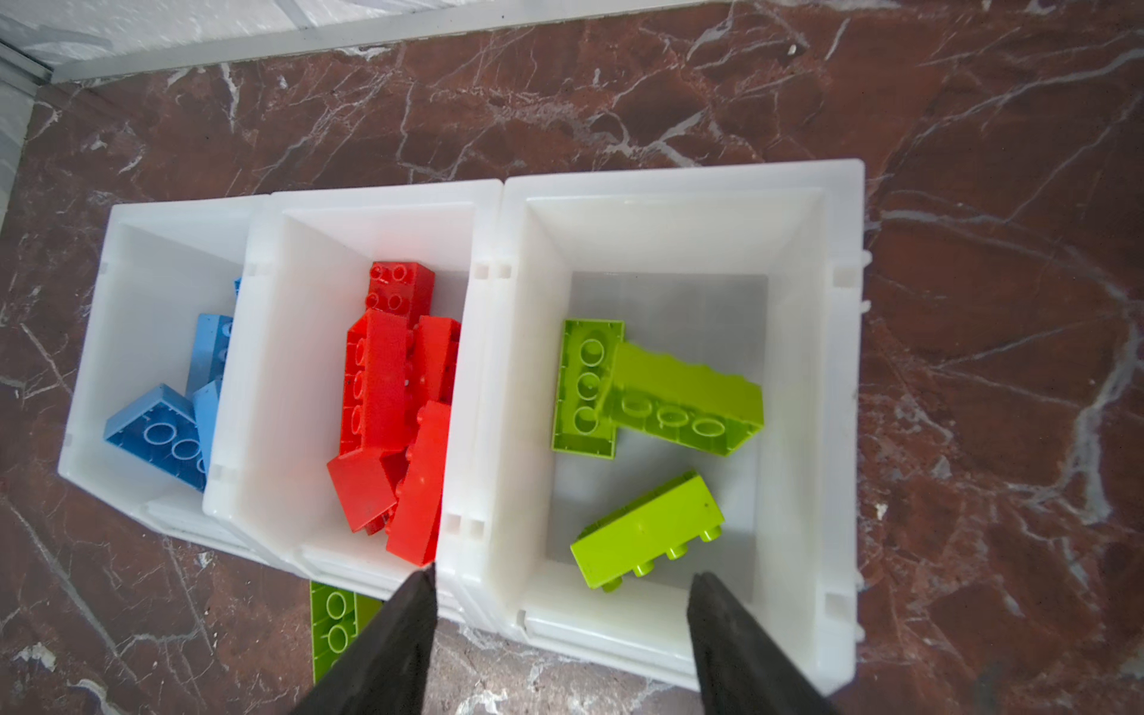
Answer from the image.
If the red lego at (414, 525) were pushed toward the left edge of the photo, would it get horizontally farther from the green brick at (693, 406)? Return JSON. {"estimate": "yes"}
Which direction, right or left as seen in the image, should the green lego at (649, 529) be nudged to get it closer to the red lego at (414, 525)? Return JSON. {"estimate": "left"}
Suppose the image is a map with north at the top. Is the green brick at (693, 406) north of the green lego at (649, 529)? Return JSON. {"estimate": "yes"}
